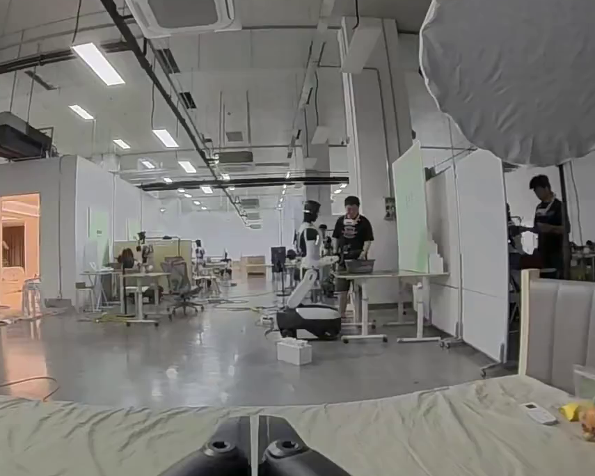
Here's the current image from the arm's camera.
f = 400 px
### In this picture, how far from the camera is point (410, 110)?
Approximately 672.6 cm.

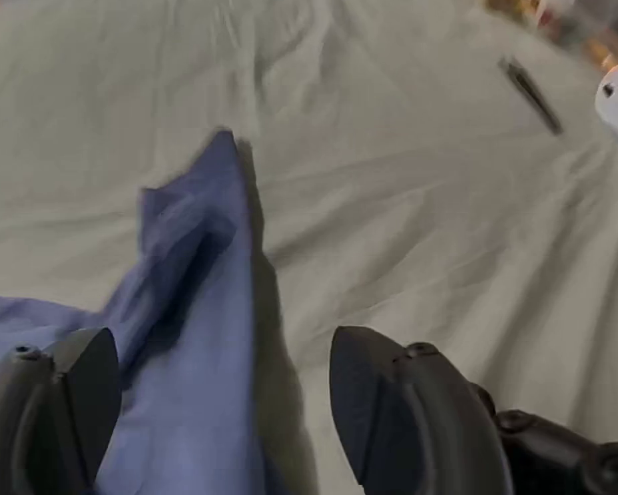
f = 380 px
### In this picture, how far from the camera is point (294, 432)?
Approximately 18.5 cm.

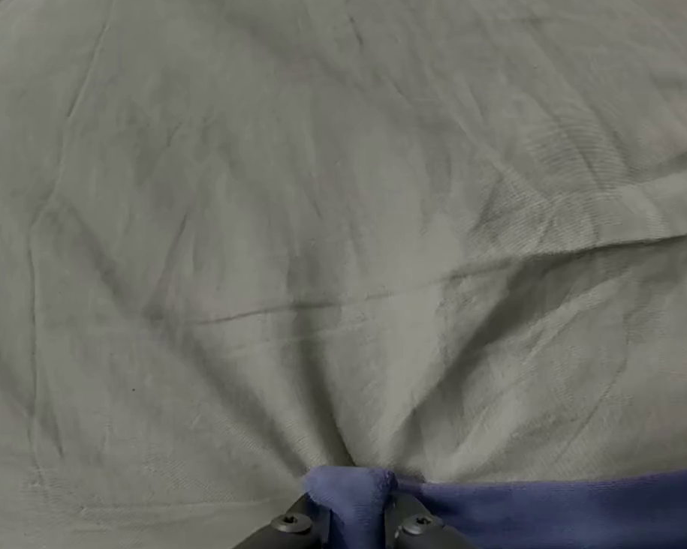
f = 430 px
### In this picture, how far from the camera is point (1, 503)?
Approximately 9.3 cm.

